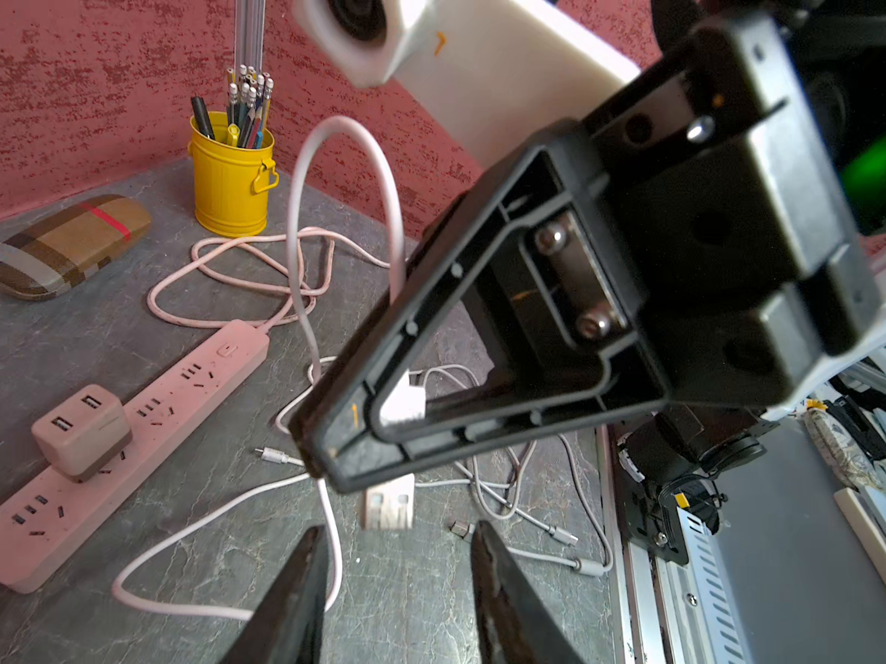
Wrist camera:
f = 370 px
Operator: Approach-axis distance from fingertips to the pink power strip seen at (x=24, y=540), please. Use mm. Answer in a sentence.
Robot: Along the gripper's pointing direction, the pink power strip seen at (x=24, y=540) lies ahead of the fingertips by 80 mm.
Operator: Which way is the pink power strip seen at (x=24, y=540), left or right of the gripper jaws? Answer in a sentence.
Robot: Relative to the gripper, the pink power strip seen at (x=24, y=540) is on the left.
